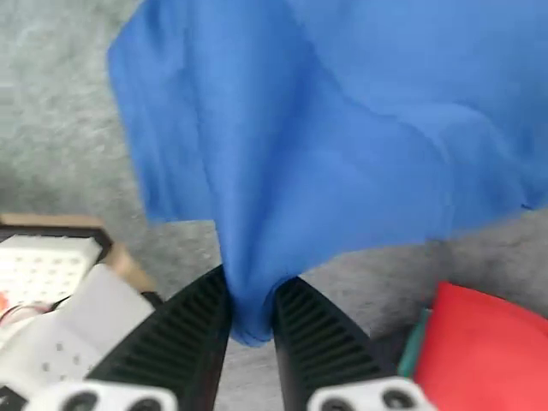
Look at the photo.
point x=19, y=110 camera depth: 19.7 centimetres
depth at the blue shirt near x=342, y=146: 17.6 centimetres
range to point x=122, y=282: 23.1 centimetres
